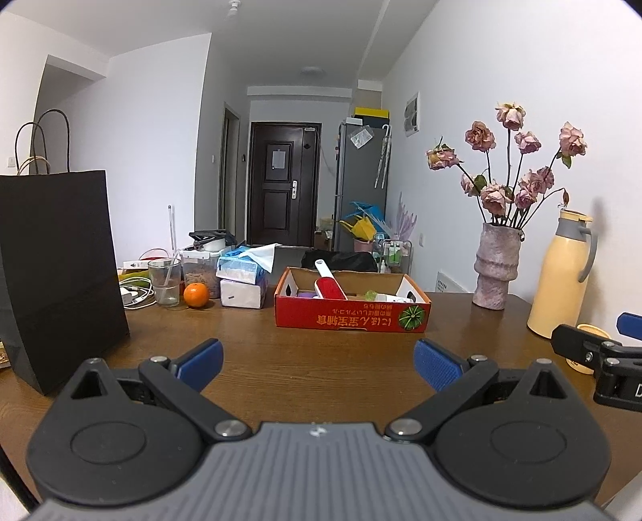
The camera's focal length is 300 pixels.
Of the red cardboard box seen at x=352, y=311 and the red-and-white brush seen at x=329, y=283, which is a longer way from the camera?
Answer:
the red-and-white brush
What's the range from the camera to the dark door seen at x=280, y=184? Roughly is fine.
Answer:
16 ft
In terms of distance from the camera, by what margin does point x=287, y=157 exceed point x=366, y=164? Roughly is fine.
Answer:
5 ft
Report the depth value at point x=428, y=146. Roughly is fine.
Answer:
6 ft
